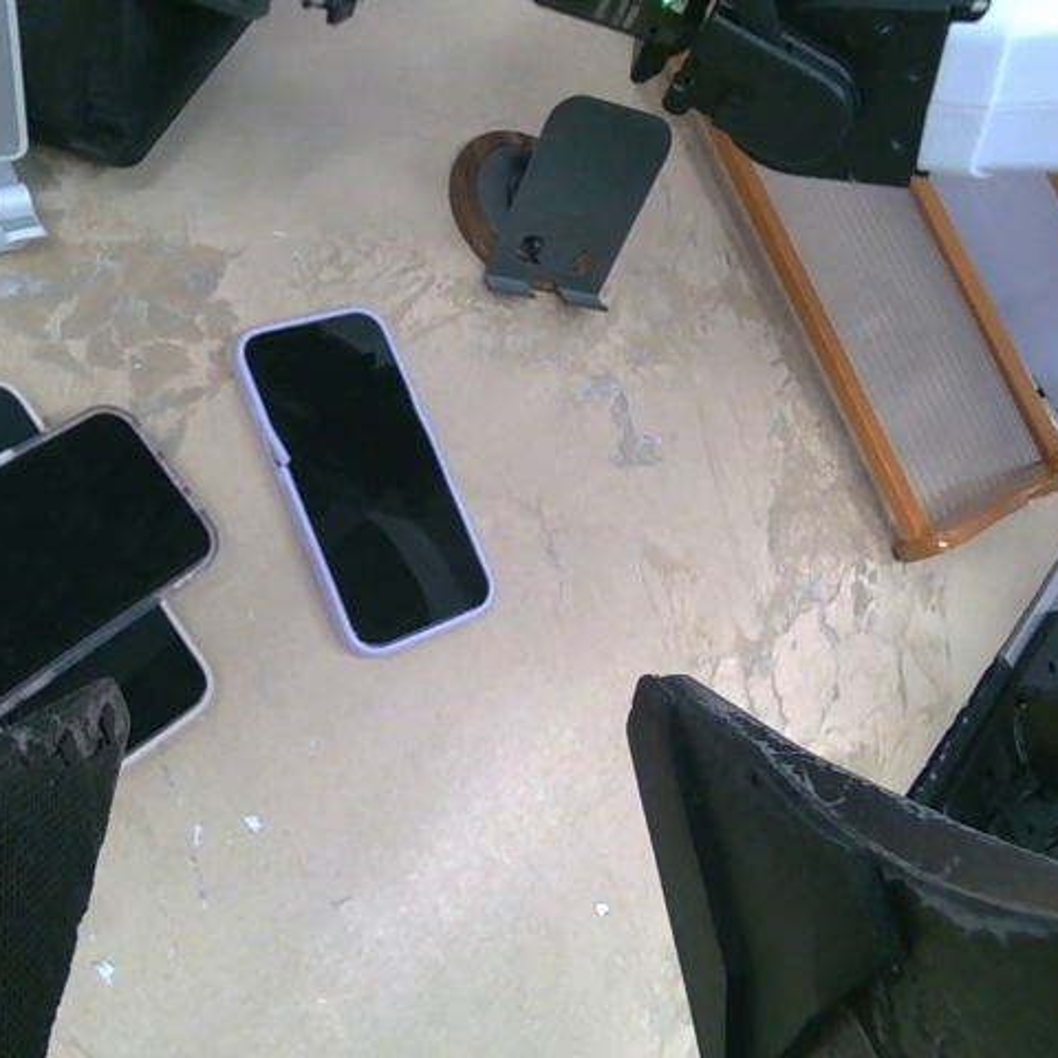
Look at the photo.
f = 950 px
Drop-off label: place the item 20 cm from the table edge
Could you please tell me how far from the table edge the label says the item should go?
20 cm
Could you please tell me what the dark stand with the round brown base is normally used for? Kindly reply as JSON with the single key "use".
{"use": "holding a phone upright"}
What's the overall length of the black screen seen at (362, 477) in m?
0.152 meters
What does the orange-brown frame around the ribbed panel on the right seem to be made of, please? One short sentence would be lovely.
The frame seems to be made of wood.
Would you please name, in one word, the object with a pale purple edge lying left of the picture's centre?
Phone
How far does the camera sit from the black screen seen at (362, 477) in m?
0.415 meters
